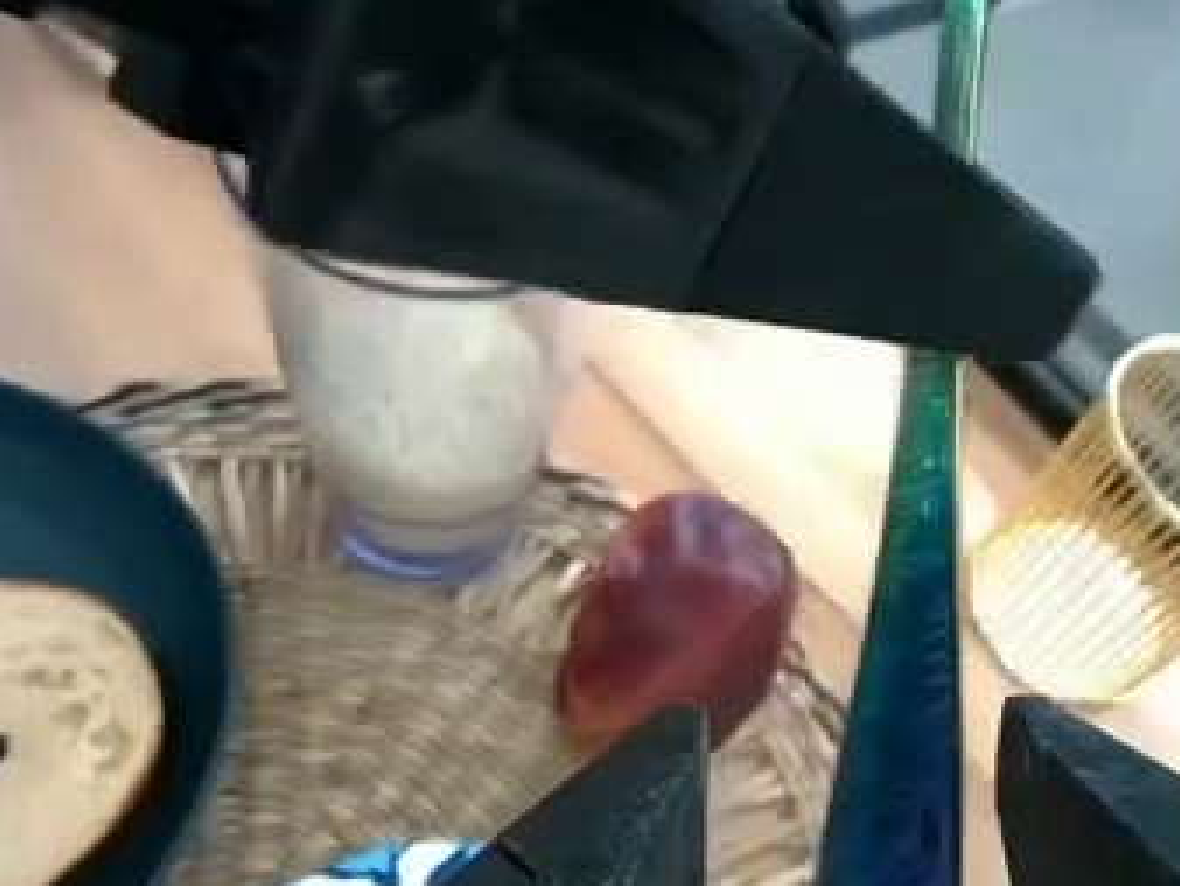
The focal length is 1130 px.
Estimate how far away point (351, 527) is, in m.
0.32
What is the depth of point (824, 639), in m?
0.37
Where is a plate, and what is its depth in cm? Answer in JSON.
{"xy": [43, 499], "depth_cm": 30.0}
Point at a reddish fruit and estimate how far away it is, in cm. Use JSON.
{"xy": [677, 607], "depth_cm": 29.9}
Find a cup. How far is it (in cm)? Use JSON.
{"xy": [1167, 513], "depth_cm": 31.1}
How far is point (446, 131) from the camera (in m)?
0.11
